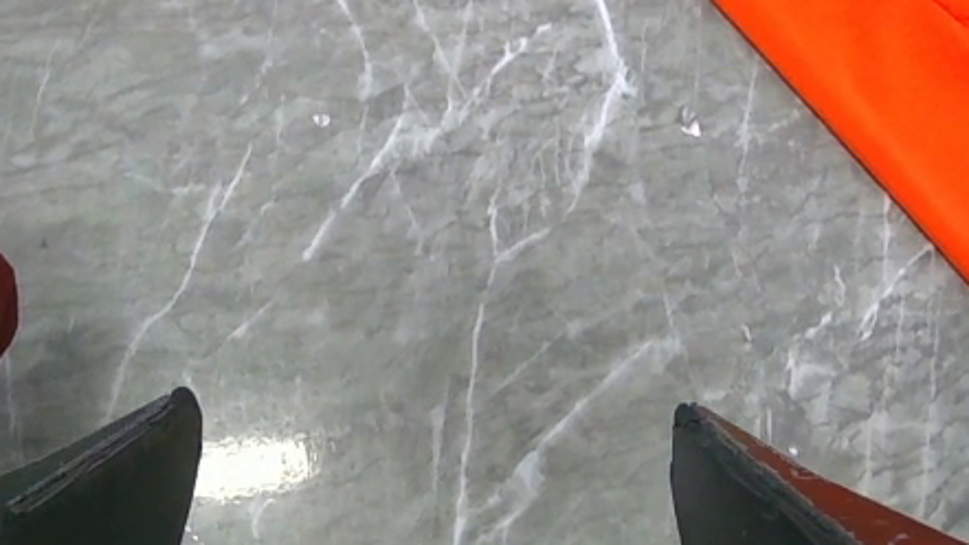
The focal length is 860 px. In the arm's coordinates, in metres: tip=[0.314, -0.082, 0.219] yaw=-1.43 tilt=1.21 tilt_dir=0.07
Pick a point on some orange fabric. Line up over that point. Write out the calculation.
Orange fabric: at (956, 5)
Spot straight below the gripper: (364, 523)
Error right in the picture ≈ 0.292 m
Error up in the picture ≈ 0.267 m
Picture right, in the arm's axes = (cos(yaw), sin(yaw)) = (cos(-1.43), sin(-1.43)) = (0.140, -0.990)
Picture up, in the arm's axes = (-sin(yaw), cos(yaw)) = (0.990, 0.140)
Move = error right × picture right + error up × picture up = 0.292 × (0.140, -0.990) + 0.267 × (0.990, 0.140) = (0.305, -0.252) m
Target = tip + move = (0.314, -0.082) + (0.305, -0.252) = (0.619, -0.334) m
Length of the move = √(0.305² + (-0.252)²) = 0.396 m
Lined up before the move (within 0.02 m)? 0.396 ≥ 0.02, so no
